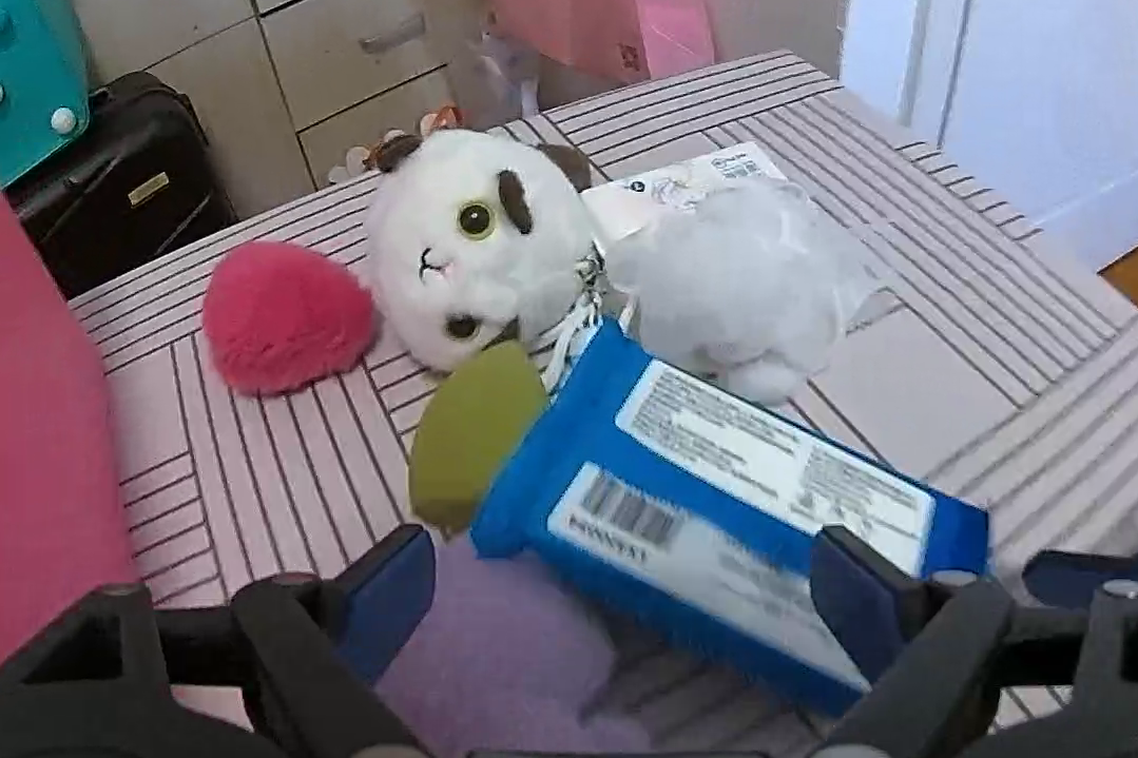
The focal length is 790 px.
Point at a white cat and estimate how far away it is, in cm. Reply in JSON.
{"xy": [482, 243], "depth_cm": 22.4}
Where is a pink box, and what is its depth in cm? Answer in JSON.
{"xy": [18, 432], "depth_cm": 16.5}
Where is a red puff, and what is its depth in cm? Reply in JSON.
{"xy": [287, 316], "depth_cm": 24.6}
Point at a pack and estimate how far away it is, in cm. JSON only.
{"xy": [735, 517], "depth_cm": 19.0}
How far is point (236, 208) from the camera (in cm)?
101.5
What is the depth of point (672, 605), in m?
0.178
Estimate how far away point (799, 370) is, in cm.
24.8
